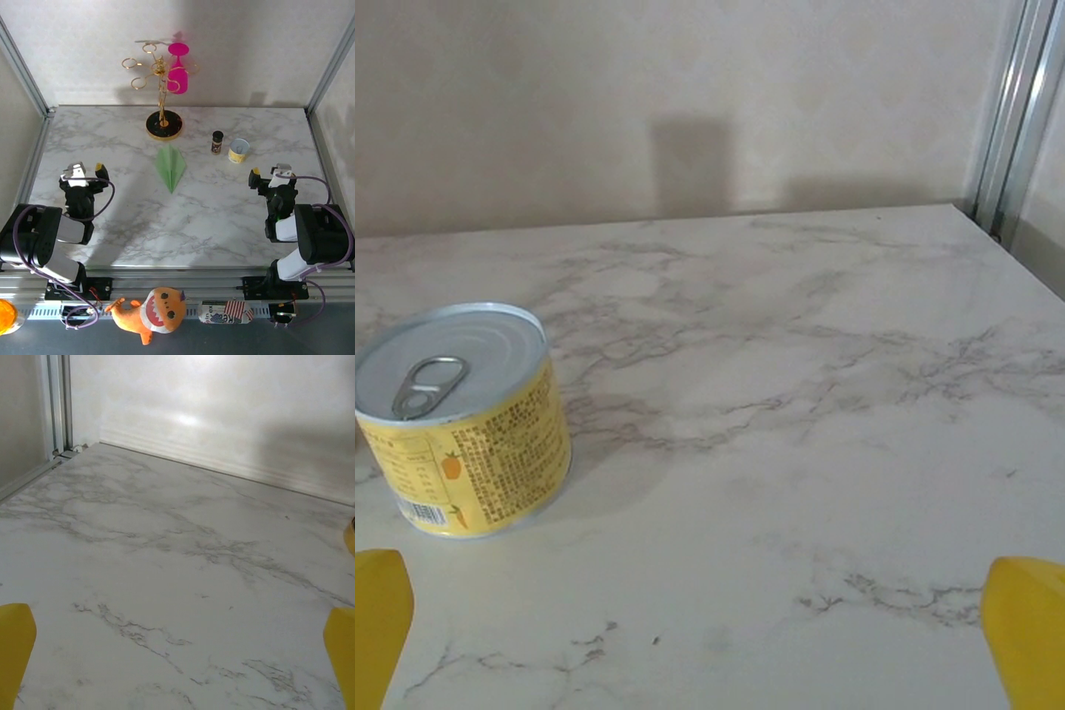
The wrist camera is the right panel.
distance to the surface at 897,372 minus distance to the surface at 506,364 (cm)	9.3
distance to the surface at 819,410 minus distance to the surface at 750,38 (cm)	-13.2
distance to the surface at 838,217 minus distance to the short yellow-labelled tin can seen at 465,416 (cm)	28.3
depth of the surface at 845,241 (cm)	43.8
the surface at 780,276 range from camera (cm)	39.6
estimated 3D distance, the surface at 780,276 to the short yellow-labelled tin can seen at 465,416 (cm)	25.3
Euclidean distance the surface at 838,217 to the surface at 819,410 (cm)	24.1
